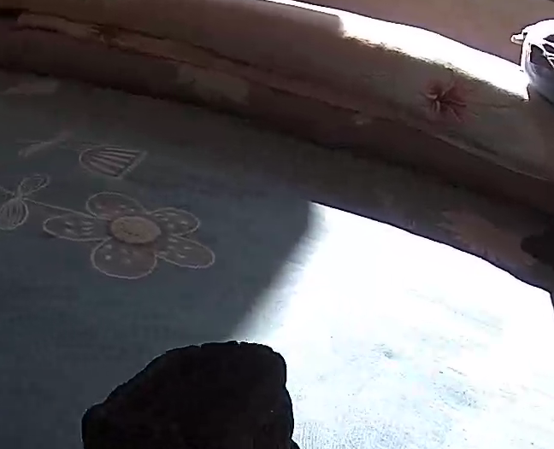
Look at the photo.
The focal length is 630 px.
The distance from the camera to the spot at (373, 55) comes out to 99.5 centimetres.
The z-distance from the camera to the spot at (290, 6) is 107.8 centimetres.
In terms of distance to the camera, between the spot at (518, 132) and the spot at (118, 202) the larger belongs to the spot at (518, 132).
